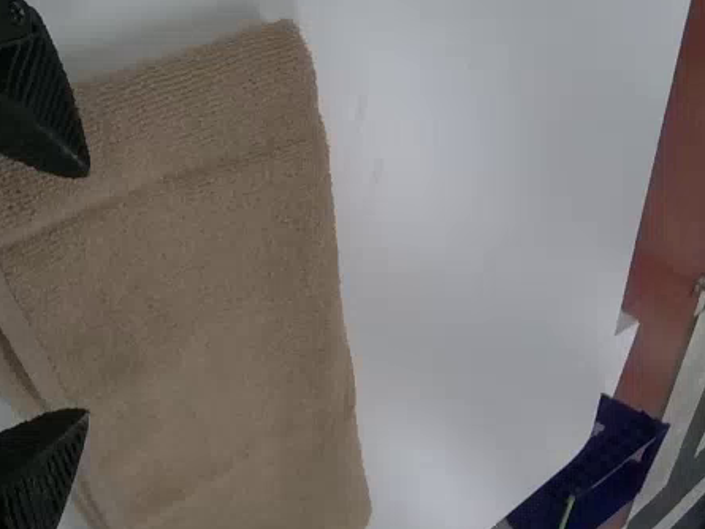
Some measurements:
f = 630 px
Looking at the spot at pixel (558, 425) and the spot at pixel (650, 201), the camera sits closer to the spot at pixel (558, 425).
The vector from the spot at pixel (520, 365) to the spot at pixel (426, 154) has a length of 286 mm.
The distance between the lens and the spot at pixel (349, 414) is 408 mm.
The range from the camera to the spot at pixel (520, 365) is 591 mm.
